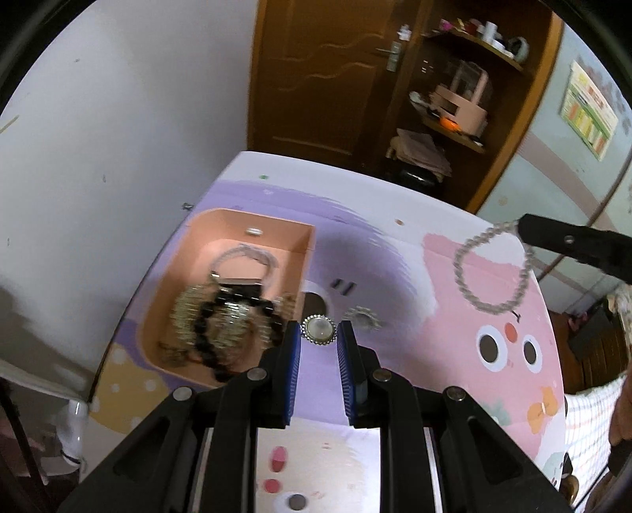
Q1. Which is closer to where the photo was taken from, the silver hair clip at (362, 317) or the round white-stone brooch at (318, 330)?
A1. The round white-stone brooch

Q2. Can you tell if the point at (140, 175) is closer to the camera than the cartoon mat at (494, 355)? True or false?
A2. False

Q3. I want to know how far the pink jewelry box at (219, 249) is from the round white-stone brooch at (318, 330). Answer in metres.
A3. 0.189 metres

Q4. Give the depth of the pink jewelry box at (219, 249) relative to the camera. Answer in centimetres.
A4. 27.1 centimetres

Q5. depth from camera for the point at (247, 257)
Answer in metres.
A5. 0.271 metres

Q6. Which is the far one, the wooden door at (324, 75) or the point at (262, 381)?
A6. The wooden door at (324, 75)

